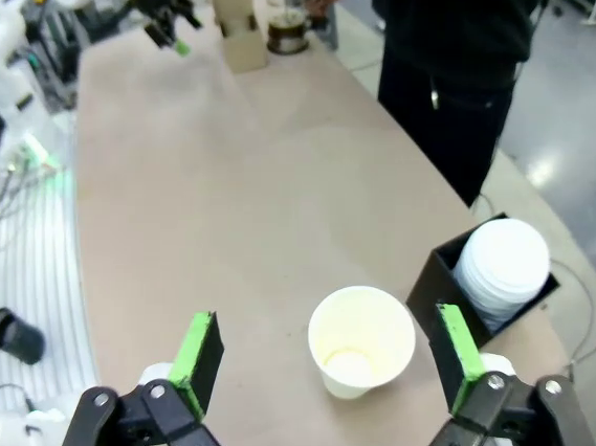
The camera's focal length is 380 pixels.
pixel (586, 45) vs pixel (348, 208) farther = pixel (586, 45)
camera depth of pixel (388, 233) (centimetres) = 55.0
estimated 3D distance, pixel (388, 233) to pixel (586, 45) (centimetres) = 395.9
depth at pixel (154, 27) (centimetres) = 61.9
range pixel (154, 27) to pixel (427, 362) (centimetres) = 71.7
